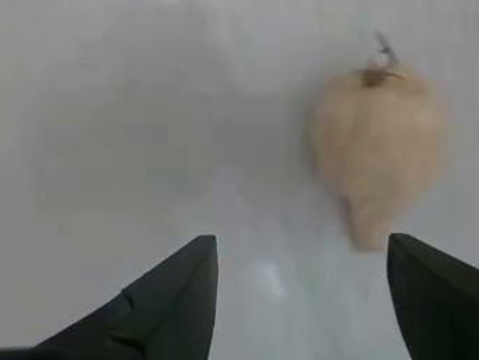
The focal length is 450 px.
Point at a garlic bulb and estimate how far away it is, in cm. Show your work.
Location: (378, 152)
Opposite edges: (330, 190), (431, 88)
Apparent size = sqrt((431 - 330)^2 + (190 - 88)^2) = 144 px
Real size ≈ 4.2 cm
Distance from the camera = focal length * real size / apparent size = 450 * 4.2 / 144 = 13.1 cm
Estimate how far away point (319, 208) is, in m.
0.167
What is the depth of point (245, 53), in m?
0.148
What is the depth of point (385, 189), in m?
0.130
